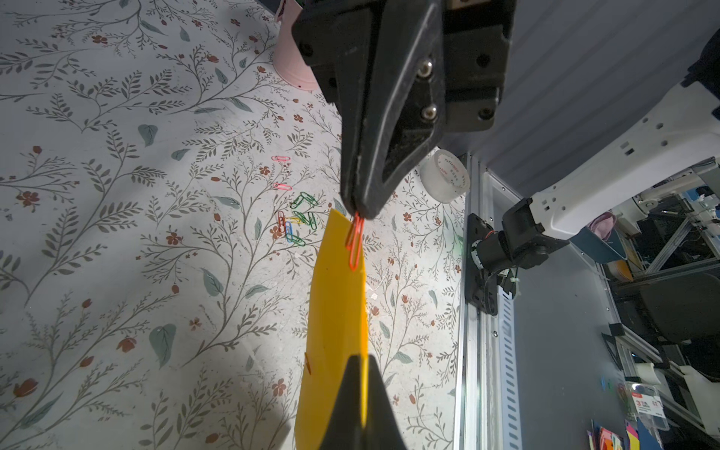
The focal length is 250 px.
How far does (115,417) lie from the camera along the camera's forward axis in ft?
0.648

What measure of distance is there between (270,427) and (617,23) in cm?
76.7

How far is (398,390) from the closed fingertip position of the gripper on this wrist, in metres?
0.268

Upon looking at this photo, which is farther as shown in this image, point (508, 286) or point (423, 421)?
point (508, 286)

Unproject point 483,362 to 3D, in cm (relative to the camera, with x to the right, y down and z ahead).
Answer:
(19.7, 20.5, 40.0)

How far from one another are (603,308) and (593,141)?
42.1 centimetres

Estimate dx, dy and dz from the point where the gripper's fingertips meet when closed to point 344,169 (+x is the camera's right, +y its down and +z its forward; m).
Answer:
(-0.006, -0.071, 0.008)

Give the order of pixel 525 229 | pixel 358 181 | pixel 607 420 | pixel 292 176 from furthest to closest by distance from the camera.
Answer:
pixel 607 420, pixel 525 229, pixel 292 176, pixel 358 181

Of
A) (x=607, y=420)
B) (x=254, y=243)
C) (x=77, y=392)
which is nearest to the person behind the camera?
(x=77, y=392)

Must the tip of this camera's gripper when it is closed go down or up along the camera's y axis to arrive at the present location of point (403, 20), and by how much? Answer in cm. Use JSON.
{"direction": "up", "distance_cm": 12.4}

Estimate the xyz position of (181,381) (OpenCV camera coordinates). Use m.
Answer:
(-0.158, 0.131, 0.224)

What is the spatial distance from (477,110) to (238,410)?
0.984 ft

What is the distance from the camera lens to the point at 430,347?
1.198 ft

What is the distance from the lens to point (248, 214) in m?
0.319

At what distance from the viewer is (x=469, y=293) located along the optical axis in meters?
0.443

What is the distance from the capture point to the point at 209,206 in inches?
11.81

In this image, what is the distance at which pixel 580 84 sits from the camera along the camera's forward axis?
0.516 meters

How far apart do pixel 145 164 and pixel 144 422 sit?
239mm

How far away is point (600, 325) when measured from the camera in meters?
0.631

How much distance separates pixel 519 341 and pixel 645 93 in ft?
1.709

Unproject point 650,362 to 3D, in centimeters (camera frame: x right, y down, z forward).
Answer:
(76.4, 33.9, 66.2)

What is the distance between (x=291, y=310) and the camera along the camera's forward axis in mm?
295

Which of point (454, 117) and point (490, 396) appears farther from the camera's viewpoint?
point (490, 396)

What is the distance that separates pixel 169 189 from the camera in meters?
0.287

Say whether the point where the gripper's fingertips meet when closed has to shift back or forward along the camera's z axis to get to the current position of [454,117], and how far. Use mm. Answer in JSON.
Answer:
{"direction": "forward", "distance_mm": 51}

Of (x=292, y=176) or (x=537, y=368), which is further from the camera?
(x=537, y=368)

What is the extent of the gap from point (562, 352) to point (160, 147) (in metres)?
0.755
